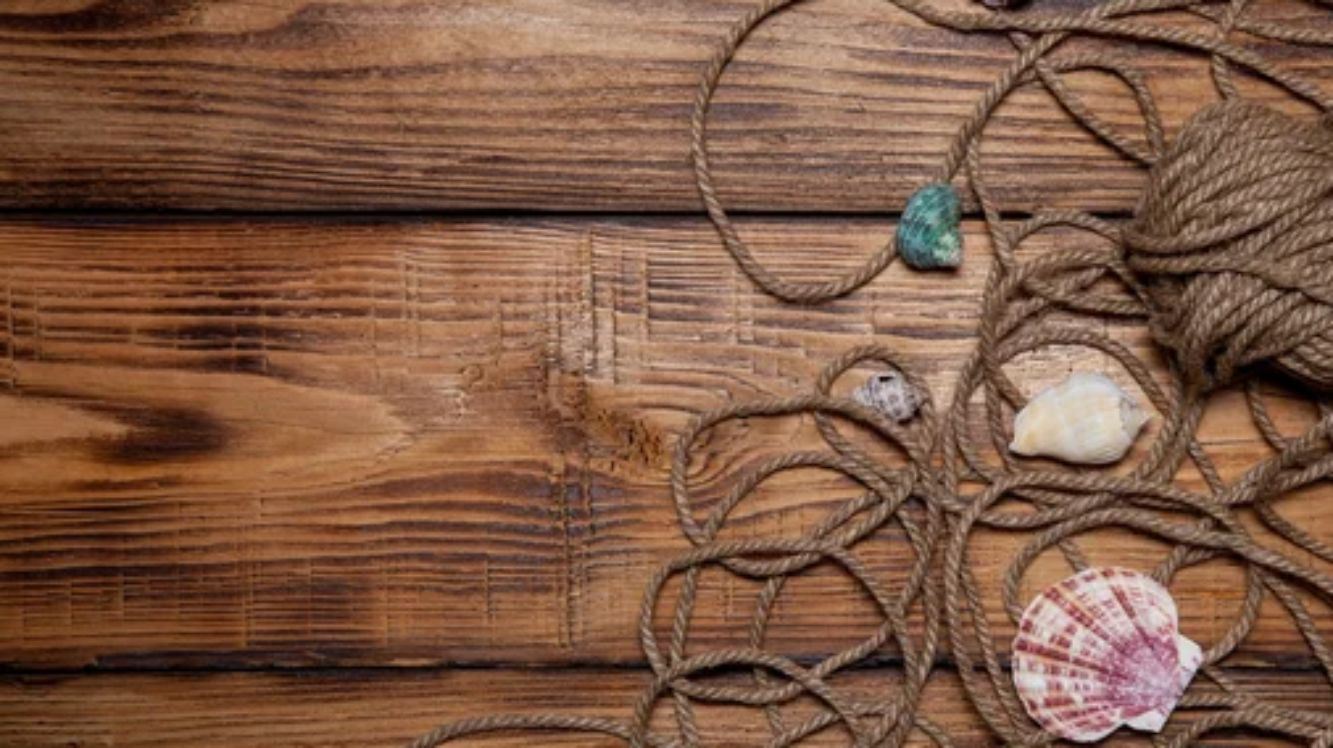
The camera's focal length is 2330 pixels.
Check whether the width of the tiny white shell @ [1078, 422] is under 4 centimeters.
Yes.
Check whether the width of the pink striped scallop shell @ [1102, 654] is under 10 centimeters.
Yes.
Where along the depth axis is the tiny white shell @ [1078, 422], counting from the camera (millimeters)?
Roughly 651 millimeters.
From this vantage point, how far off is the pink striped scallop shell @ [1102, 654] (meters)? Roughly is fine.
Roughly 0.64 meters.
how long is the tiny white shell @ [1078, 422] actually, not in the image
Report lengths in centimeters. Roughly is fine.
Roughly 4 centimeters.
